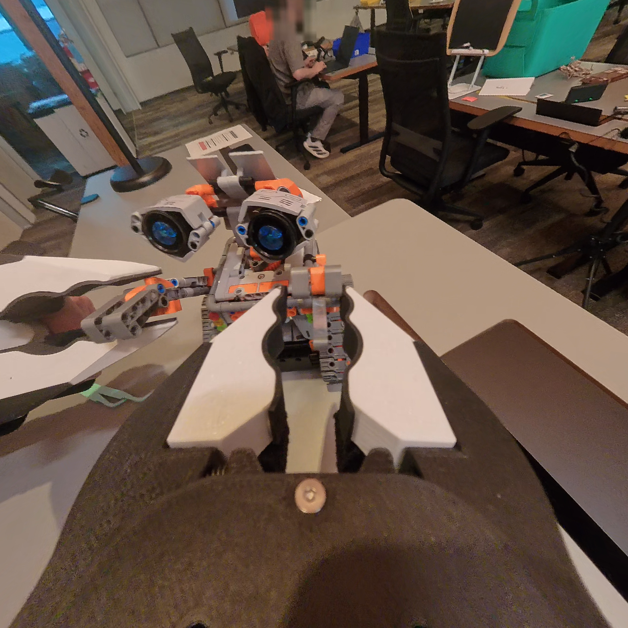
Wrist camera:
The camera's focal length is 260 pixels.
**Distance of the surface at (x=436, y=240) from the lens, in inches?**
14.8 in

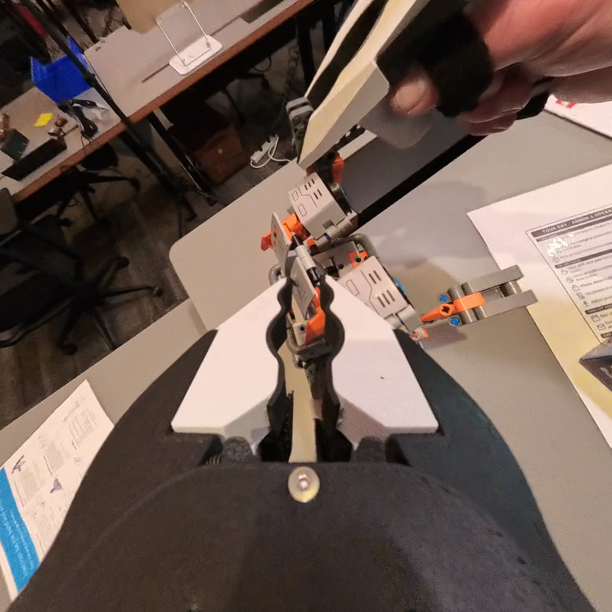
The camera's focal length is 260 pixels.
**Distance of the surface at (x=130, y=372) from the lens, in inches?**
20.4 in

